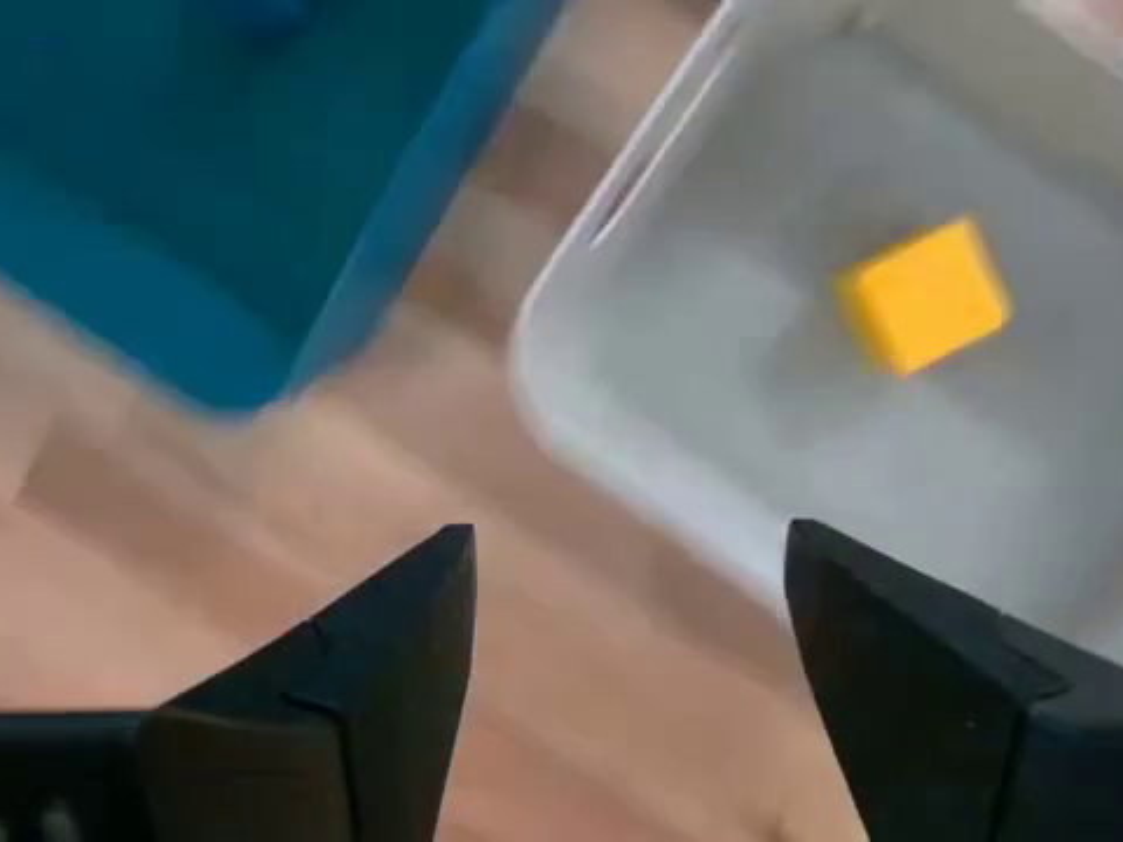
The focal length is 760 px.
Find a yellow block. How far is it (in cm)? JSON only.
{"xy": [929, 295], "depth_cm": 19.7}
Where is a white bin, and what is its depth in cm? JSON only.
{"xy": [742, 445], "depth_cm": 23.9}
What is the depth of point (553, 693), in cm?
25.9
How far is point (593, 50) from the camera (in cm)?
23.0
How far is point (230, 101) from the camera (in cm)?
24.0
